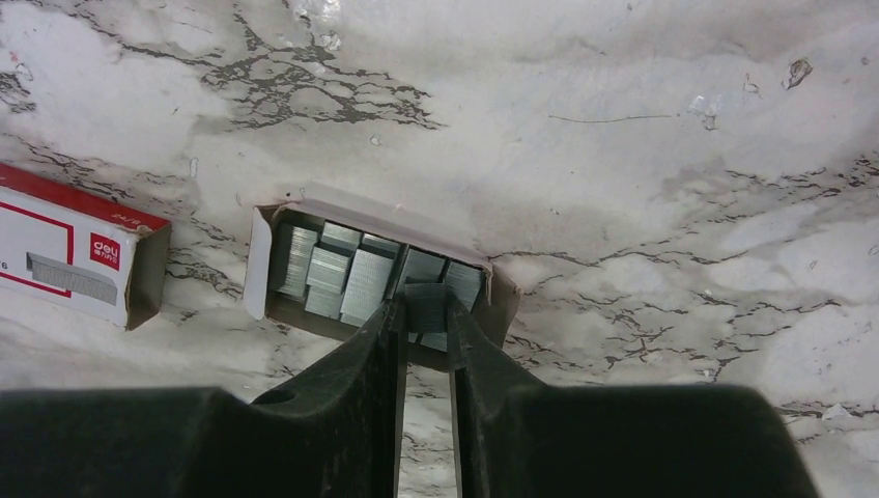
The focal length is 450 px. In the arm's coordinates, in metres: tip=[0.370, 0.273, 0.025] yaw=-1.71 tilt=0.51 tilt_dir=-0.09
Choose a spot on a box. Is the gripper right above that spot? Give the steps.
Box: pixel (83, 246)
Going straight down, the gripper lands at: (426, 308)
Gap right in the picture ≈ -0.105 m
Gap up in the picture ≈ 0.026 m
Picture right, in the arm's axes = (cos(yaw), sin(yaw)) = (cos(-1.71), sin(-1.71)) = (-0.139, -0.990)
Picture up, in the arm's axes = (-sin(yaw), cos(yaw)) = (0.990, -0.139)
Move = gap right × picture right + gap up × picture up = -0.105 × (-0.139, -0.990) + 0.026 × (0.990, -0.139) = (0.040, 0.100) m
New position = tip + move = (0.370, 0.273) + (0.040, 0.100) = (0.410, 0.373) m
Length of the move = √(0.040² + 0.100²) = 0.108 m
Lined up (within 0.02 m)? 0.108 ≥ 0.02, so no
